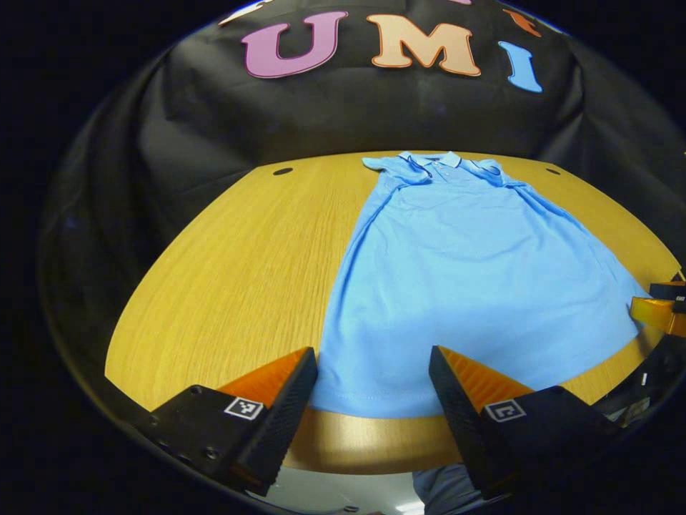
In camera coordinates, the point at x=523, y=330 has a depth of 13.1 centimeters.
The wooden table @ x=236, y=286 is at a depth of 22.9 centimeters.
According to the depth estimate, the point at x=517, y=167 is 45.2 centimeters from the camera.
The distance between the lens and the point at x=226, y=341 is 17.3 centimeters.
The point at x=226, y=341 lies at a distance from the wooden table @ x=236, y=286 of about 7.4 centimeters.
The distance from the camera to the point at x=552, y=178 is 38.6 centimeters.
